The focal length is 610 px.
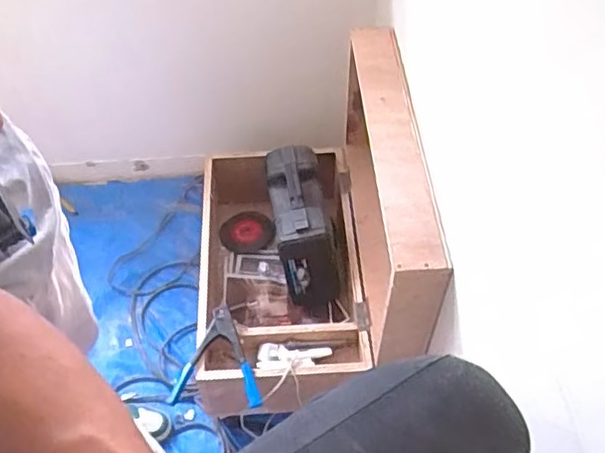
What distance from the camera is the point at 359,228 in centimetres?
148.6

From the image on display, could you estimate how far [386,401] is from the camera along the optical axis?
1.381 feet

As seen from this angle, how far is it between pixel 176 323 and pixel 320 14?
0.968m

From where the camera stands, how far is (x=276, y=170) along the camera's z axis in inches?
60.33

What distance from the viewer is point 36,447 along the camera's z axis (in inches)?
11.80

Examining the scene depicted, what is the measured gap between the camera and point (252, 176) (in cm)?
175.9

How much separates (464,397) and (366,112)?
864mm

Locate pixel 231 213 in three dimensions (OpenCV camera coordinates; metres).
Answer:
(-0.211, -0.038, 1.823)

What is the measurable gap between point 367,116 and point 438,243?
0.313 metres

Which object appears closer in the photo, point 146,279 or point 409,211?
point 409,211

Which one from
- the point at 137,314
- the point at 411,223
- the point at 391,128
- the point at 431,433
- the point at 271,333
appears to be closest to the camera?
the point at 431,433

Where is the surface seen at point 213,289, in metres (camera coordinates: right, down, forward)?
(-0.251, 0.176, 1.723)

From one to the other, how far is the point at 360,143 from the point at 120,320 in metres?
0.864

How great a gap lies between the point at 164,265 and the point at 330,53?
81.1cm

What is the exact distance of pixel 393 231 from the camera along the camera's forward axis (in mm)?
1048

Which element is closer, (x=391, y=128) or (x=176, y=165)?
(x=391, y=128)

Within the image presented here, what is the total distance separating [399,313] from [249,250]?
0.689 meters

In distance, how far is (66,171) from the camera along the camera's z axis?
78.32 inches

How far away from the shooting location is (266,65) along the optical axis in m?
1.833

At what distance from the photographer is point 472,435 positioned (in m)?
0.412

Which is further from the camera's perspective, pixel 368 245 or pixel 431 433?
pixel 368 245

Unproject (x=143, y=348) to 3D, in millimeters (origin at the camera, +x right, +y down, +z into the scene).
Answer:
(-446, 343, 1720)

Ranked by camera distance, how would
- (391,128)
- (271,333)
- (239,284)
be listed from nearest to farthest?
(391,128) < (271,333) < (239,284)
